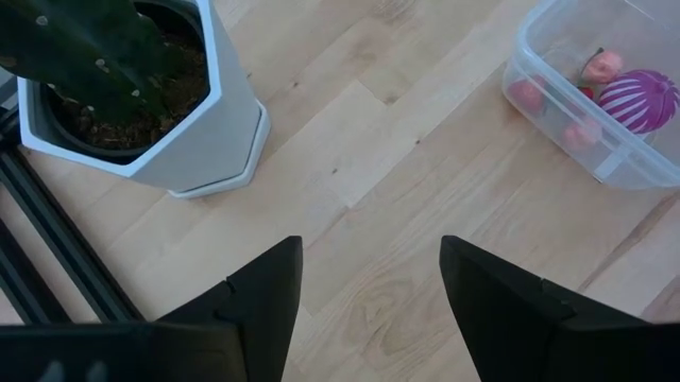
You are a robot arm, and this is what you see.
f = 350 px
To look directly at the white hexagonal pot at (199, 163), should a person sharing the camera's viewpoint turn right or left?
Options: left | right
left
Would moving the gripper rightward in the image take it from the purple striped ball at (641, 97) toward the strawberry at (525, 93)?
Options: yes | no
no
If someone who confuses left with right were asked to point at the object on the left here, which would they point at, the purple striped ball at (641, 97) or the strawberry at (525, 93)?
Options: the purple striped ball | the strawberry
the purple striped ball
